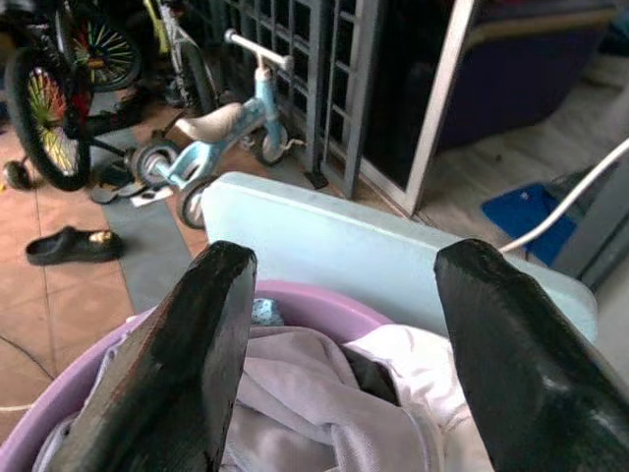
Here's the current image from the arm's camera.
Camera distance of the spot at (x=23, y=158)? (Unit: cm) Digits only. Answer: 138.3
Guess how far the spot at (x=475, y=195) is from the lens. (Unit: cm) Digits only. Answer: 120.4
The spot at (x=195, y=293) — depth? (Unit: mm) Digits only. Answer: 71
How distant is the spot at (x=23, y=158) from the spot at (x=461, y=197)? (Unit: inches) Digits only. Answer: 58.2
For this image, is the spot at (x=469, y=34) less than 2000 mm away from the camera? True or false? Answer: true
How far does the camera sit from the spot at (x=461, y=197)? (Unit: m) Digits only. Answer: 1.196
